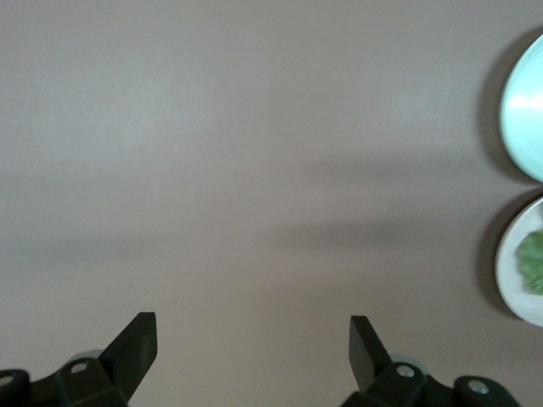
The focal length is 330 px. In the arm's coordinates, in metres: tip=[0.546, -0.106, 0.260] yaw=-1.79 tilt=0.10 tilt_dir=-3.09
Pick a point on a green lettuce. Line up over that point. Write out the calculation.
Green lettuce: at (530, 248)
Spot straight below the gripper: (260, 218)
Error right in the image ≈ 0.361 m
Error up in the image ≈ -0.049 m
Image right, in the arm's axes = (cos(yaw), sin(yaw)) = (cos(-1.79), sin(-1.79)) = (-0.217, -0.976)
Image up, in the arm's axes = (-sin(yaw), cos(yaw)) = (0.976, -0.217)
Move = error right × image right + error up × image up = 0.361 × (-0.217, -0.976) + (-0.049) × (0.976, -0.217) = (-0.126, -0.342) m
New position = tip + move = (0.546, -0.106) + (-0.126, -0.342) = (0.420, -0.448) m
Length of the move = √((-0.126)² + (-0.342)²) = 0.364 m
Already lined up (within 0.02 m)? 0.364 ≥ 0.02, so no
